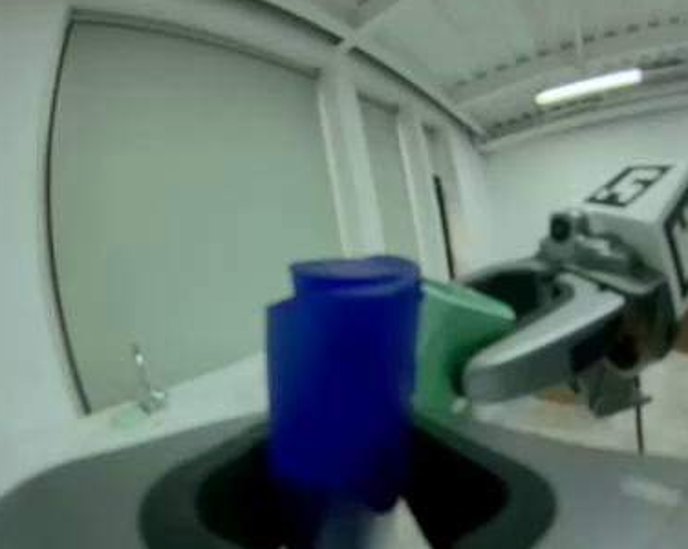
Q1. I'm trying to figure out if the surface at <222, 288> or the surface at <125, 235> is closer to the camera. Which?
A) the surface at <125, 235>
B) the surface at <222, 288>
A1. A

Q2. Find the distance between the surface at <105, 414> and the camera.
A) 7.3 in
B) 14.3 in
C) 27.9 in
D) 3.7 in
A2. C

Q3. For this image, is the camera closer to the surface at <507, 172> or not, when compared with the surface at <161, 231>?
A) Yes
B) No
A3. B

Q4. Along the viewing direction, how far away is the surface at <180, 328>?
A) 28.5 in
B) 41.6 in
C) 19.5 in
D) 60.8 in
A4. B

